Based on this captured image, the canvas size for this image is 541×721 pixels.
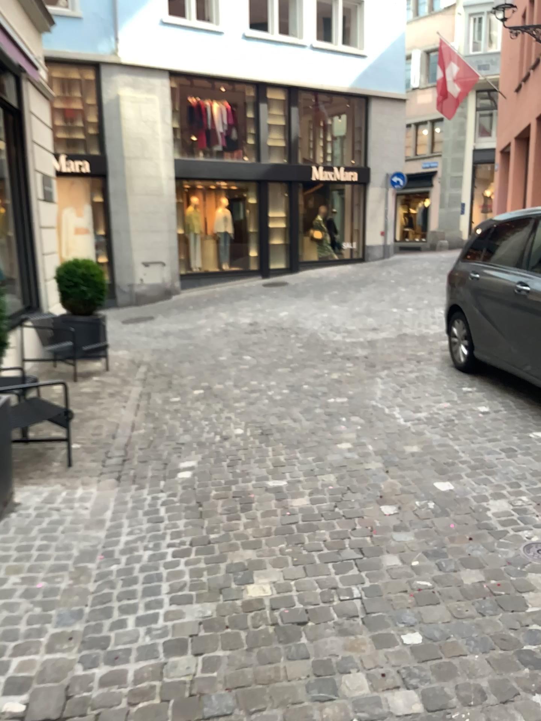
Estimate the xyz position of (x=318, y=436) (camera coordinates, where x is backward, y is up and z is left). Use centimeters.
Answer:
(-436, -60, -35)

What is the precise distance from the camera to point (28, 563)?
2.85 metres

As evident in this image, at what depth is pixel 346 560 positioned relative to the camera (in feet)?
8.79

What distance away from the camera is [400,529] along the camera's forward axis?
115 inches

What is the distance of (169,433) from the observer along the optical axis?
4656 millimetres

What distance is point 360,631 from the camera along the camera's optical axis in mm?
2203

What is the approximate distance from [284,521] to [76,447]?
2.04 metres

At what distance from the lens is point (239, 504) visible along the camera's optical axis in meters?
3.36

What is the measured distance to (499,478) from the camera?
341 centimetres

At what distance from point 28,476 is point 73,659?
1984 mm

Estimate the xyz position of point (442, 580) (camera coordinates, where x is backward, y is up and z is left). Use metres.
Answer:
(-2.47, -0.92, -0.70)

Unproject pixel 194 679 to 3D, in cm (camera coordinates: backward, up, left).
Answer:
(-204, -109, 25)

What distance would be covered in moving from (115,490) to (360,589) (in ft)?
5.86

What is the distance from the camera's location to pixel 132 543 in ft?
9.78

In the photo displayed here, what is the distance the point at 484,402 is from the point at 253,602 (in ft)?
9.94

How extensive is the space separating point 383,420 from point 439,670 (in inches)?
106

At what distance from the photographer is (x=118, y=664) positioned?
213 centimetres
